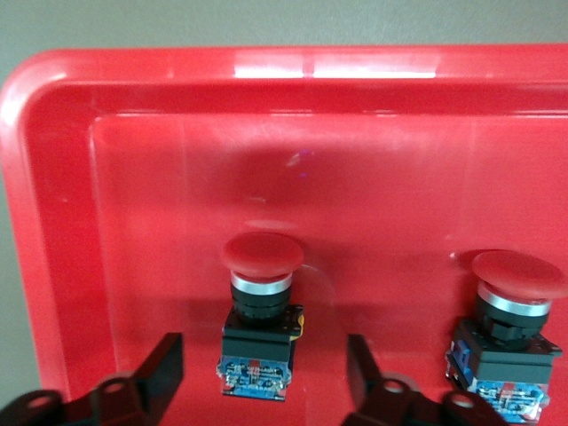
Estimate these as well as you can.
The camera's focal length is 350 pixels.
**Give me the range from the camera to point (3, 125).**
14.1 centimeters

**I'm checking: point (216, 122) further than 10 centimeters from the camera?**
yes

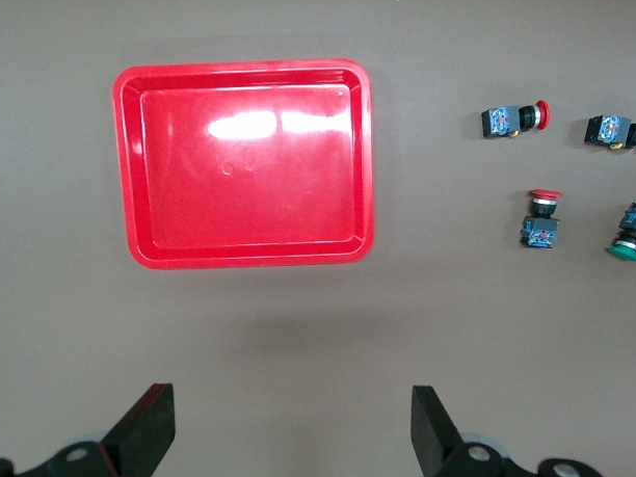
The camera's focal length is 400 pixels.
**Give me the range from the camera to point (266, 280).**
57.8 centimeters

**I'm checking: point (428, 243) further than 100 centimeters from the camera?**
no

